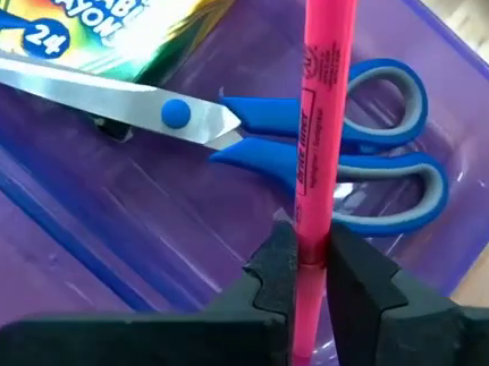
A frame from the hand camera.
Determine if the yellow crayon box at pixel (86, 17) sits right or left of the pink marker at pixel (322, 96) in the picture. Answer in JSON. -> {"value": "left"}
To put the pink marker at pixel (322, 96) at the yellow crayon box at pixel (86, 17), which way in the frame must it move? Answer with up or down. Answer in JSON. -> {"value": "up"}
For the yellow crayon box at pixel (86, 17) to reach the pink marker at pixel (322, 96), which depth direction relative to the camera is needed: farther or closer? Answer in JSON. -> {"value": "closer"}
